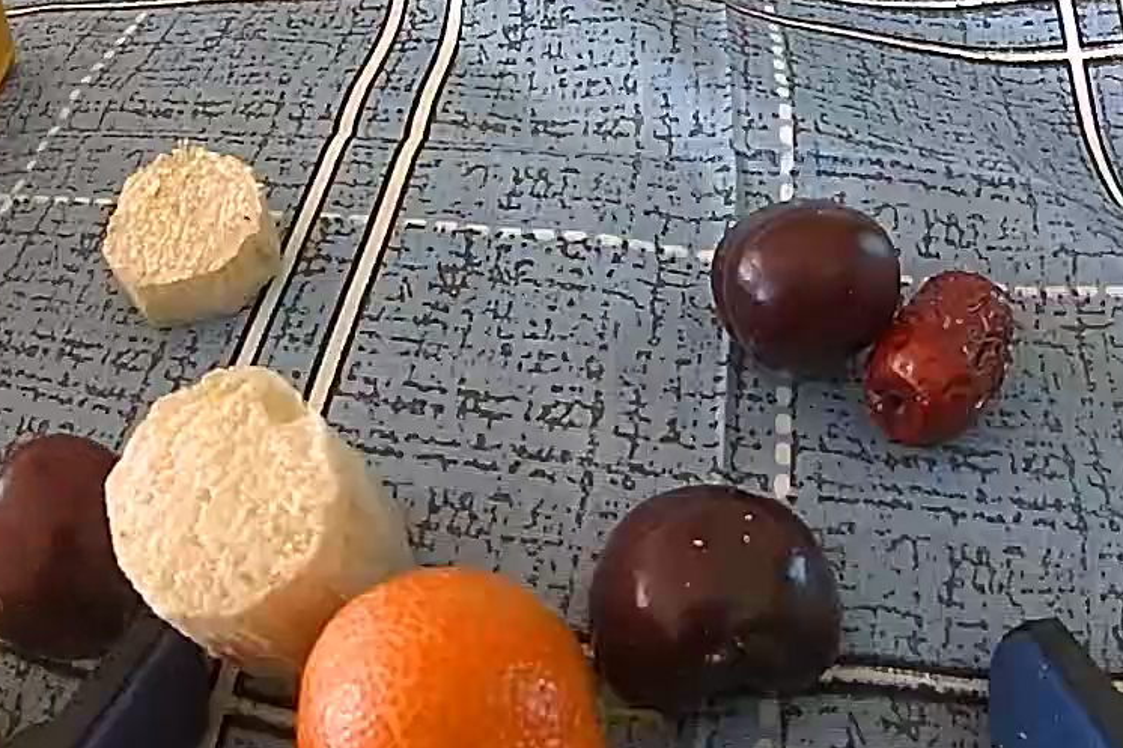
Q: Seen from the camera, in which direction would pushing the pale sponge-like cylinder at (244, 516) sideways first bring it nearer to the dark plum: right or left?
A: right
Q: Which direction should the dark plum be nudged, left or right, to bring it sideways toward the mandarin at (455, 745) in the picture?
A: left
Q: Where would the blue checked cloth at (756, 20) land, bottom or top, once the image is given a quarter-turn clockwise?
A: bottom
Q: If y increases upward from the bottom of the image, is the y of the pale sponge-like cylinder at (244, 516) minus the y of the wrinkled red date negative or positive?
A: negative
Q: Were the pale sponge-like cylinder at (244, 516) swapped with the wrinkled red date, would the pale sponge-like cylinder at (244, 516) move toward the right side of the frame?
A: yes
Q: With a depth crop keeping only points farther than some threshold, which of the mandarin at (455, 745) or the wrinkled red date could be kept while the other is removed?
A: the wrinkled red date
